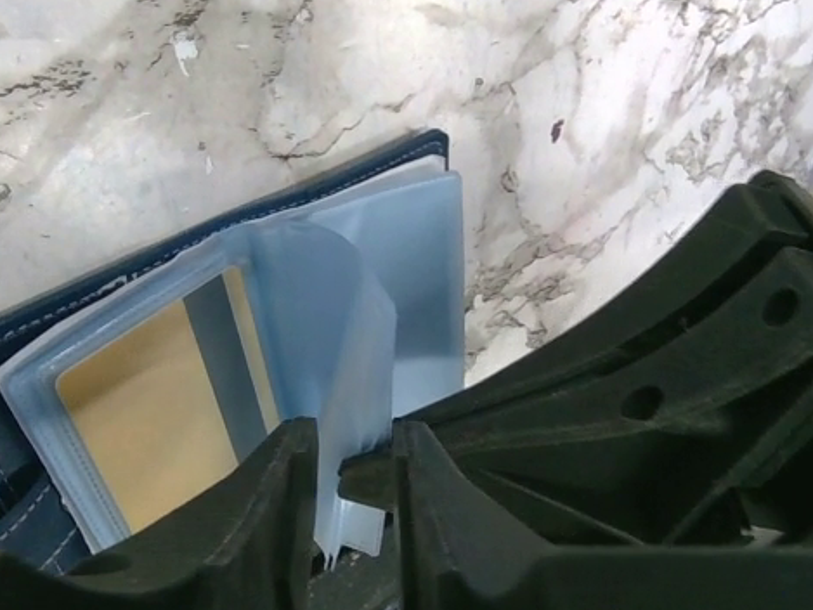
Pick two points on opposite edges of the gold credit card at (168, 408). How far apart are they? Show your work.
Real size ≈ 5.3 cm
Edge pixels: (90, 457), (263, 350)
Size in the image = √((263 − 90)² + (457 − 350)²) = 203 px
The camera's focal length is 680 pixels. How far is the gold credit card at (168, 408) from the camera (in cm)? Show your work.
Depth = focal length × real size ÷ size in the image = 680 × 5.3 ÷ 203 = 17.8 cm
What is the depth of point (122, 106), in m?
0.148
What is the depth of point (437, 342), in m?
0.229
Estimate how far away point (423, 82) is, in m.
0.211
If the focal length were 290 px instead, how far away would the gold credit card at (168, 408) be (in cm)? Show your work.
Depth = focal length × real size ÷ size in the image = 290 × 5.3 ÷ 203 = 7.6 cm
